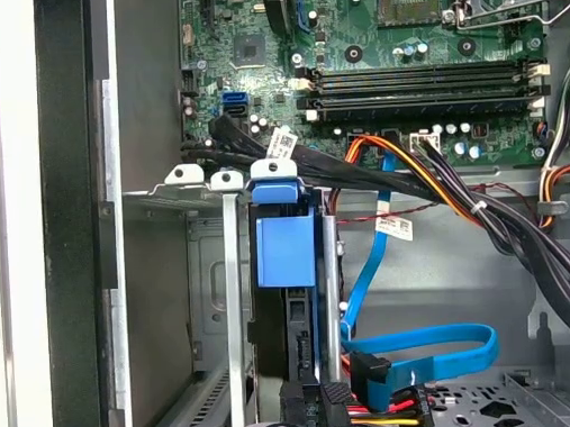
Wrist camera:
Camera-to-disk at (283, 252) range?
[A] 16.7 cm [B] 70.6 cm [C] 34.4 cm [D] 145.2 cm
A
Camera distance of the point at (530, 293)?
[A] 31.1 cm [B] 63.3 cm [C] 44.3 cm [D] 90.3 cm
A
Estimate the distance between the camera and the point at (524, 173).
[A] 30.4 cm [B] 51.1 cm
A
Not the pixel distance, the real one: how far is the point at (388, 5) from the disk at (283, 252)?
[A] 22.2 cm [B] 40.7 cm [C] 137.0 cm [D] 74.7 cm
A
I need to know which is nearer the camera, the point at (48, 121) or the point at (563, 94).
[A] the point at (563, 94) [B] the point at (48, 121)
B
Where along the depth axis is the point at (388, 5), counting from the camera?
[A] 16.2 cm [B] 30.7 cm
B
What is the true 3D distance from the point at (89, 212) to the point at (297, 215)?
[A] 4.1 cm [B] 7.5 cm
B
